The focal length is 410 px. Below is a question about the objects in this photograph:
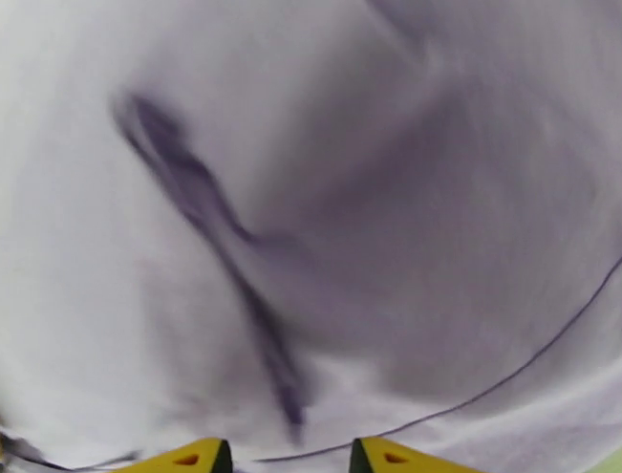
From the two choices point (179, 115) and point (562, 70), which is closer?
point (562, 70)

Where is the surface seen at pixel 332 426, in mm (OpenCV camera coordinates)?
(7, 59, 116)

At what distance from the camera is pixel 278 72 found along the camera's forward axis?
0.304 feet

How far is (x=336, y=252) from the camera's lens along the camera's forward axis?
3.98 inches

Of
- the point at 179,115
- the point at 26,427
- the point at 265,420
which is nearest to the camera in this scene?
the point at 179,115

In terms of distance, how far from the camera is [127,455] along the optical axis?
15.4 cm

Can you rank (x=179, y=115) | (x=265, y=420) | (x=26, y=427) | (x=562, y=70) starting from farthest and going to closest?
(x=26, y=427), (x=265, y=420), (x=179, y=115), (x=562, y=70)

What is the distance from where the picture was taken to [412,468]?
0.070 m

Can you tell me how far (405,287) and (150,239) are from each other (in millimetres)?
75

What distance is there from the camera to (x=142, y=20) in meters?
0.097

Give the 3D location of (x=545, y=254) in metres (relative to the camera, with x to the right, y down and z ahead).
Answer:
(0.058, 0.004, 0.087)

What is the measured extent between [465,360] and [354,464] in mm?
41

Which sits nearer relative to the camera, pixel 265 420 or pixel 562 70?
pixel 562 70

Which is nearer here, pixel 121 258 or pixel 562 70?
pixel 562 70

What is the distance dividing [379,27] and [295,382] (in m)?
0.100

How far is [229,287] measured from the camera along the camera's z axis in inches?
4.41

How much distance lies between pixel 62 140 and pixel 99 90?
0.025 metres

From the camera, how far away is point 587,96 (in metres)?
0.074

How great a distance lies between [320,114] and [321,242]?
0.104ft

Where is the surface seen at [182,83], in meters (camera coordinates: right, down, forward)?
(-0.035, -0.042, 0.100)

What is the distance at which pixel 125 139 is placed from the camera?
0.109 m

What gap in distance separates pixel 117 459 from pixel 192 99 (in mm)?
169

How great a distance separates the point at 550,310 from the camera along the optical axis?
0.090 metres
